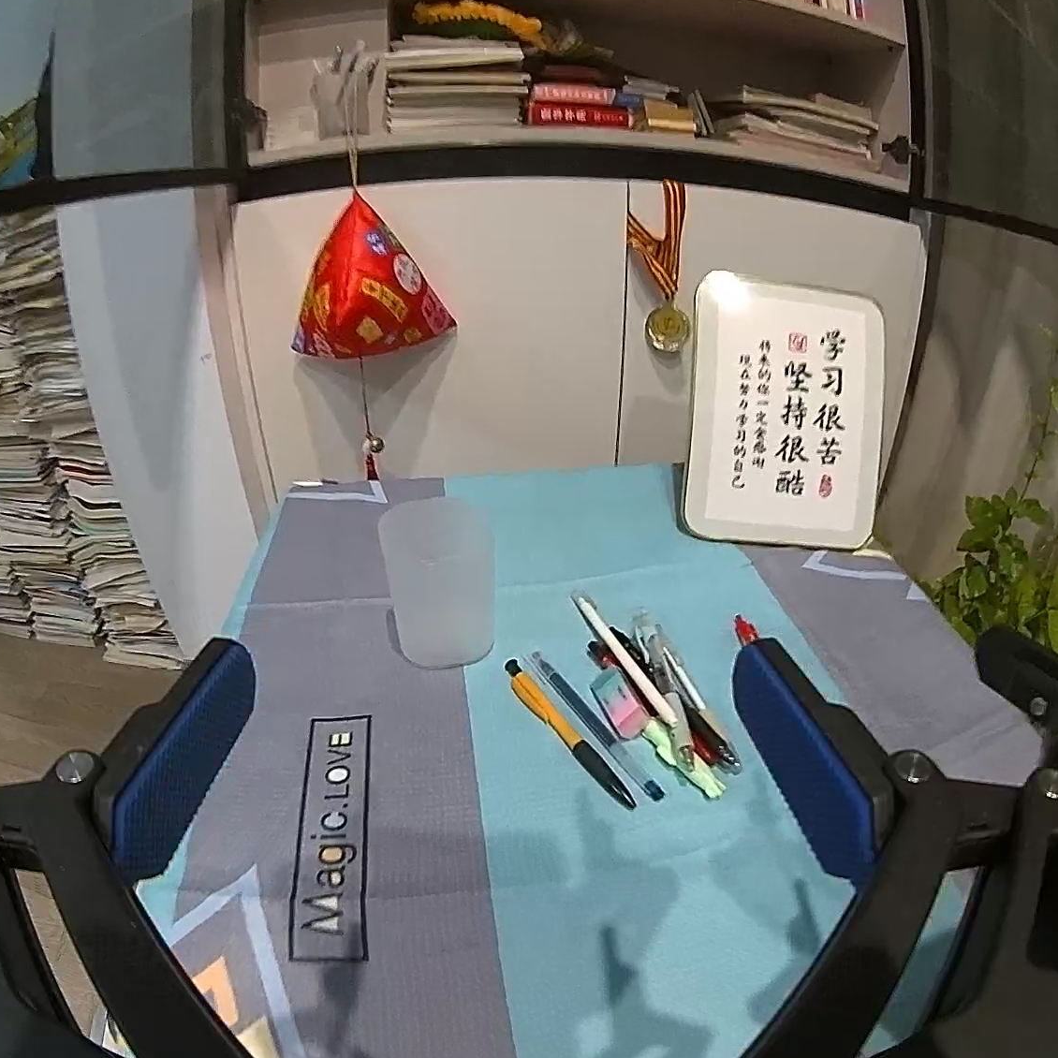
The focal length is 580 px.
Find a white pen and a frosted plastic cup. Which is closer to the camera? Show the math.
White pen: at (640, 681), depth ≈ 33.2 cm
Frosted plastic cup: at (438, 541), depth ≈ 37.2 cm
Compare the depths: 33.2 < 37.2
Closer to the camera: white pen
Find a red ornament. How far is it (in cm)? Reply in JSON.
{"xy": [370, 301], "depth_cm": 57.6}
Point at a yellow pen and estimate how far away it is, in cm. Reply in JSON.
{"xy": [526, 689], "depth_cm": 34.8}
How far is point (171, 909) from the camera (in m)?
0.197
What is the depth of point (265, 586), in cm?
44.2
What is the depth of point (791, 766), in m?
0.081
